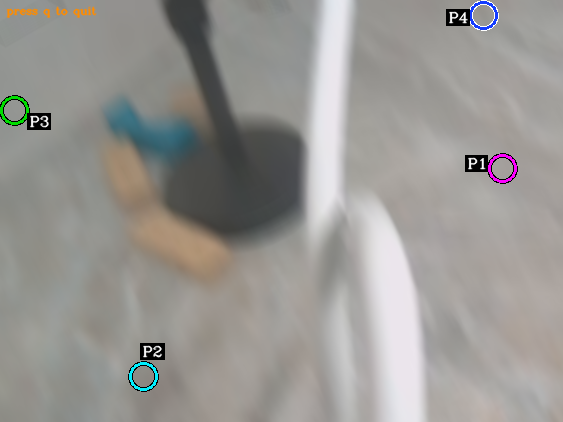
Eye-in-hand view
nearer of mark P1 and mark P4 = mark P1
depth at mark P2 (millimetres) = 290
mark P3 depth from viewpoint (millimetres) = 481
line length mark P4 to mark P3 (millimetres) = 445
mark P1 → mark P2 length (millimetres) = 273
